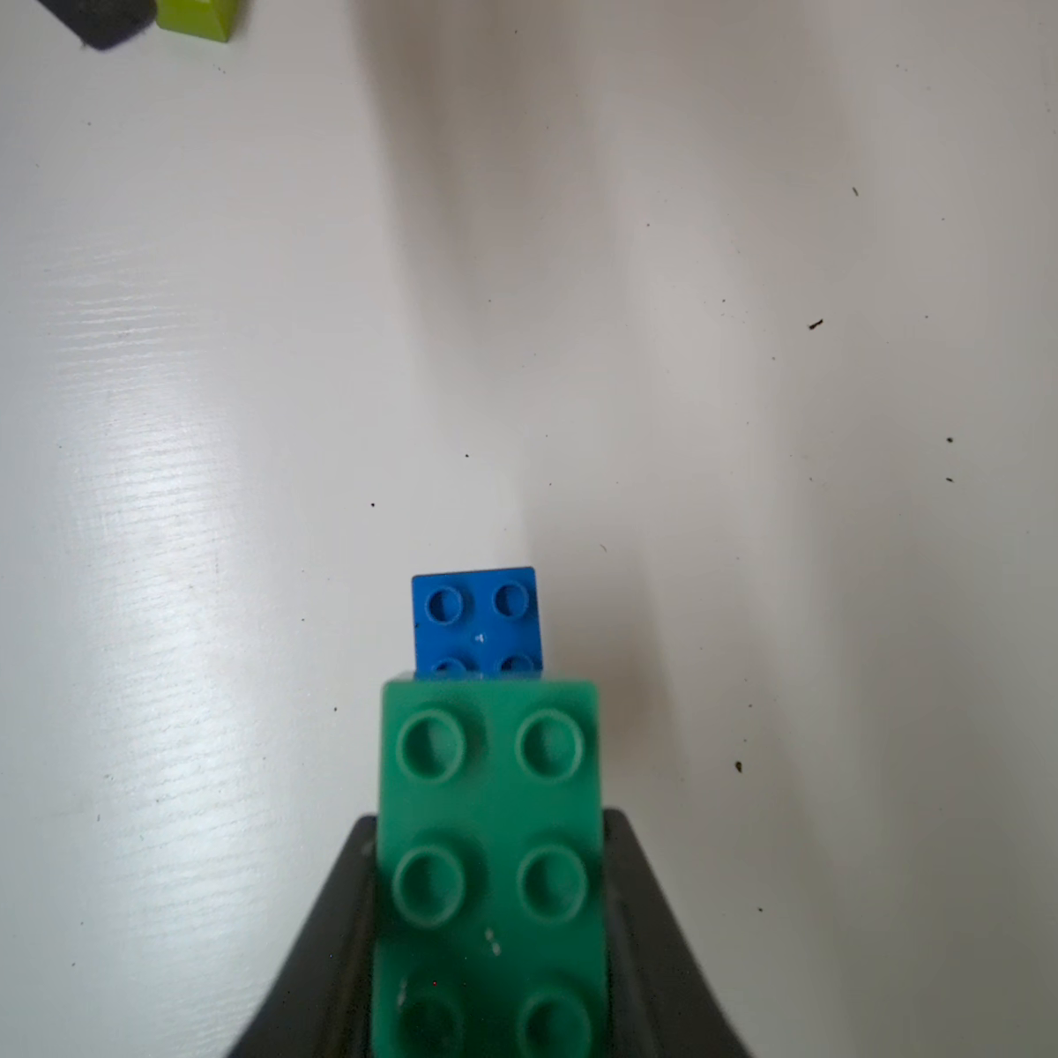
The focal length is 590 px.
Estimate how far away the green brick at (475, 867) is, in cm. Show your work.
True size ≈ 2.9 cm
Opposite edges: (378, 867), (599, 867)
Size in the image = 599 - 378 = 221 px
Distance from the camera = focal length * true size / size in the image = 590 * 2.9 / 221 = 7.7 cm
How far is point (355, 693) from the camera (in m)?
0.238
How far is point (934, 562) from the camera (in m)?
0.264
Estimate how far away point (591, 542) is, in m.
0.253
